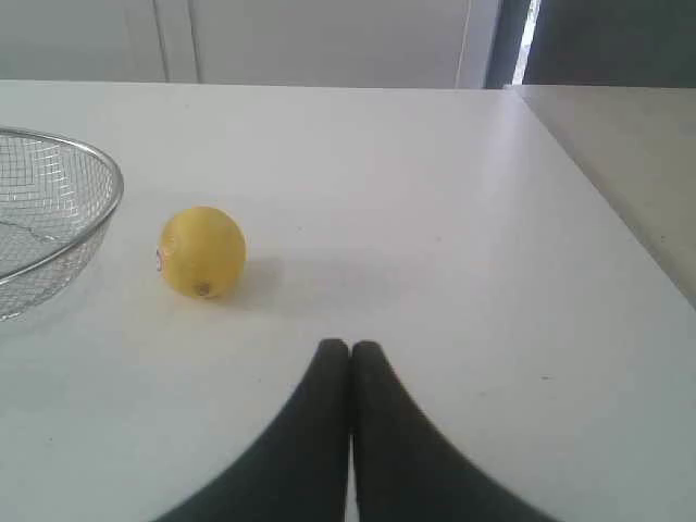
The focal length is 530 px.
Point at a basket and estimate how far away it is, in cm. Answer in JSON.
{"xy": [54, 216], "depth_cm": 42.3}
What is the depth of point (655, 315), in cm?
37.4
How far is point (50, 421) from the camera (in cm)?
29.0
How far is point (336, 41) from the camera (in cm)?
108.7
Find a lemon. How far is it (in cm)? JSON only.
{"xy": [202, 251], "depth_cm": 33.7}
